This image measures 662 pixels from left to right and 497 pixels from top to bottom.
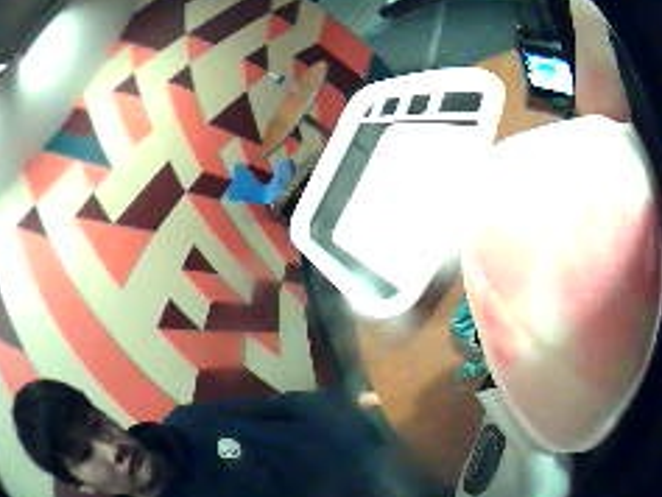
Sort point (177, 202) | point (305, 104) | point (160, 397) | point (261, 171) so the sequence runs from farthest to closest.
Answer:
point (261, 171) > point (177, 202) > point (305, 104) > point (160, 397)

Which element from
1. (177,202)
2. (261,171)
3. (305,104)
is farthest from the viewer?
(261,171)

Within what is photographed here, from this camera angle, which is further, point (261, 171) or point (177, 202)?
point (261, 171)

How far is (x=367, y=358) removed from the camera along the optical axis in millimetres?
353

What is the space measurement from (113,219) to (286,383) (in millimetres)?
1641

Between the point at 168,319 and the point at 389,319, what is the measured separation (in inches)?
48.69

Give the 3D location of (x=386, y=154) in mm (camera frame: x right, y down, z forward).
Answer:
(117, -188, 413)

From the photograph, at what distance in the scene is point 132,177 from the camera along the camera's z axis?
1268 millimetres

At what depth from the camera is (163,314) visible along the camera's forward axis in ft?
3.246

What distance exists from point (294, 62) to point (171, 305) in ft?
8.976

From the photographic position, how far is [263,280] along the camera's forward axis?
5.920ft

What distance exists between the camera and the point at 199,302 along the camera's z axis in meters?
1.225

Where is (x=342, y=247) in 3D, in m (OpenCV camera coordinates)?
(0.023, -0.003, 0.436)

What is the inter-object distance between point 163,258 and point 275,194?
945 mm

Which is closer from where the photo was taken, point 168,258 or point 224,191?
point 168,258

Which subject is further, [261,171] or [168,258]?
[261,171]

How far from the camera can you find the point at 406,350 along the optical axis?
0.313 metres

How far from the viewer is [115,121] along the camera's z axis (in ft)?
3.772

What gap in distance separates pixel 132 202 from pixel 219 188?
909 millimetres

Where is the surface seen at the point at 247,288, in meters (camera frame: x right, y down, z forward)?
(-0.648, 0.327, 1.607)

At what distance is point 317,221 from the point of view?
0.448m

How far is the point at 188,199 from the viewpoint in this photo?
1.661 meters

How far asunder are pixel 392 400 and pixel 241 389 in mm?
1067
